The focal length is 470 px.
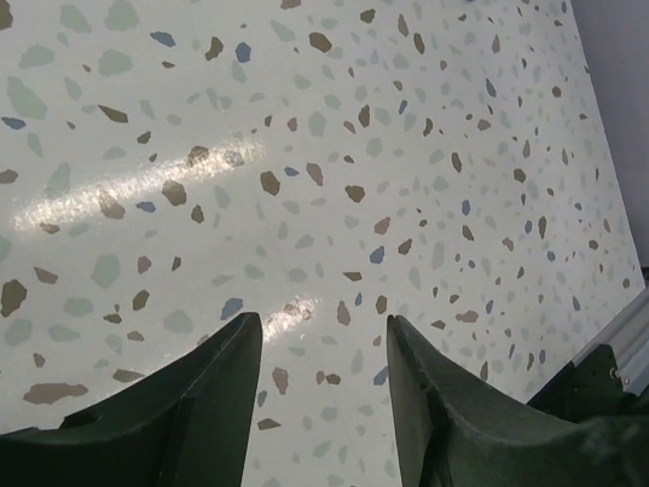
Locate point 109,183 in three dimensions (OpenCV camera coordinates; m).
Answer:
(-0.135, -0.038, 0.301)

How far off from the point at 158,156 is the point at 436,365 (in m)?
0.270

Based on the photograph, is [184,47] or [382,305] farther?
[382,305]

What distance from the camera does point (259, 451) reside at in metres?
0.339

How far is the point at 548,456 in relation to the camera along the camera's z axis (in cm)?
4.0

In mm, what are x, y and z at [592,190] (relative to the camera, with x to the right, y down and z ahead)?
(344, -68, 584)

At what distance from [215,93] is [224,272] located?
12.8 cm

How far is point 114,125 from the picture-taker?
0.305 m

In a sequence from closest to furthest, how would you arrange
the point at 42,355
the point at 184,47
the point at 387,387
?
1. the point at 42,355
2. the point at 184,47
3. the point at 387,387

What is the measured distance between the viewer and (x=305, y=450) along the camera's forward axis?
1.174 feet

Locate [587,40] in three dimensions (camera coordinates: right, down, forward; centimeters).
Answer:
(36.0, -27.8, 62.1)

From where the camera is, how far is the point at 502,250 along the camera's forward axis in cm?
48.6

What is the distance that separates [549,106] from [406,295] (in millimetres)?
314

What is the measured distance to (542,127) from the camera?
537 mm

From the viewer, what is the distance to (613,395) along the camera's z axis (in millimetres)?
524

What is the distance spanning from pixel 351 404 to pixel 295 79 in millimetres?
264

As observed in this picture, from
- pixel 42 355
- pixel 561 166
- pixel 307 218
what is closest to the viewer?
pixel 42 355

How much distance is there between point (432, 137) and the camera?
44.6cm

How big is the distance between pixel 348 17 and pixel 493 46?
190mm

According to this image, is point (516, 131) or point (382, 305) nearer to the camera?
point (382, 305)

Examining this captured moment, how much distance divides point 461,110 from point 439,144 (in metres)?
0.051

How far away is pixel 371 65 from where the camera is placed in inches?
16.30

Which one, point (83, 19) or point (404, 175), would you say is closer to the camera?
point (83, 19)
